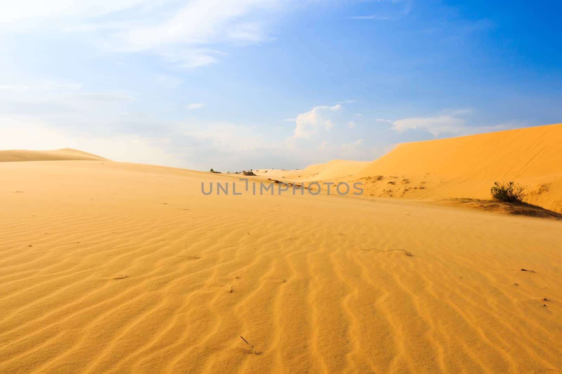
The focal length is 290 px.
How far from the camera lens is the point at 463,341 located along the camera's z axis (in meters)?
2.13

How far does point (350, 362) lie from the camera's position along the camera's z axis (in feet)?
6.08

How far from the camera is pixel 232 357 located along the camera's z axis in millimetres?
1817

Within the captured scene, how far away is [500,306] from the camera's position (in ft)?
8.87

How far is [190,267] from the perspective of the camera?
314 centimetres

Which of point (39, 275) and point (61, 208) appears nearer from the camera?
point (39, 275)

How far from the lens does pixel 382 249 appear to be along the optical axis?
444 centimetres

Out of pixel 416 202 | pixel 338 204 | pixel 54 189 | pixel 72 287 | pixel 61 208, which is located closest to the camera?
pixel 72 287

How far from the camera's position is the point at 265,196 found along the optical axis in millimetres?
11203

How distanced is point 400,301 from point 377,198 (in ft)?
45.2

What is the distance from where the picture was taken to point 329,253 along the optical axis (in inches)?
158

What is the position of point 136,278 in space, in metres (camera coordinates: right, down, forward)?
(-1.38, 0.88, 2.77)

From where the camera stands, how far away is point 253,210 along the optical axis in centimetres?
741

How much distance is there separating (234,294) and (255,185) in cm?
1416

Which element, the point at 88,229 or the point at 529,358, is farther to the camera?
the point at 88,229

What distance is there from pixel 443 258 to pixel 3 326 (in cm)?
471

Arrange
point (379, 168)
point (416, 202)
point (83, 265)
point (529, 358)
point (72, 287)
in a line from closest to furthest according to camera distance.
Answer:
point (529, 358) < point (72, 287) < point (83, 265) < point (416, 202) < point (379, 168)

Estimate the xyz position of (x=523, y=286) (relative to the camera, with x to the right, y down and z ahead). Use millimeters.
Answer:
(2718, 1114, 3240)

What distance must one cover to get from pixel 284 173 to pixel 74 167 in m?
34.3

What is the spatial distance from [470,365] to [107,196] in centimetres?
841

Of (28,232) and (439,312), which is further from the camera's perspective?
(28,232)

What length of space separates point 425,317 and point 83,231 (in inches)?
177

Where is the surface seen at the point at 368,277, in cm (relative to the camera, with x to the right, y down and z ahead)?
(97, 101, 321)
